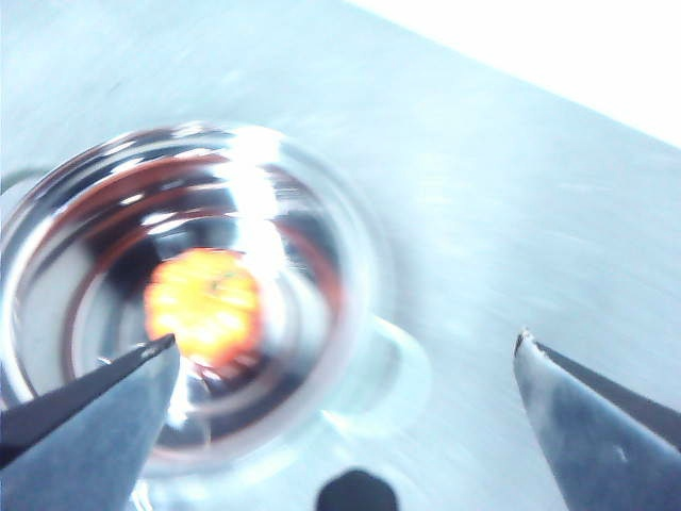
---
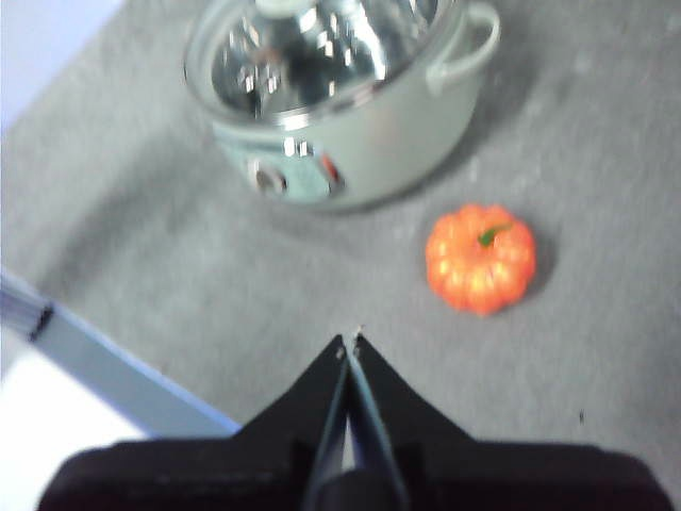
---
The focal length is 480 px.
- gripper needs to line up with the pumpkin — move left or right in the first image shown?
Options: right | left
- left
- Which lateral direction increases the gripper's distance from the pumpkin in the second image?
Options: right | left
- left
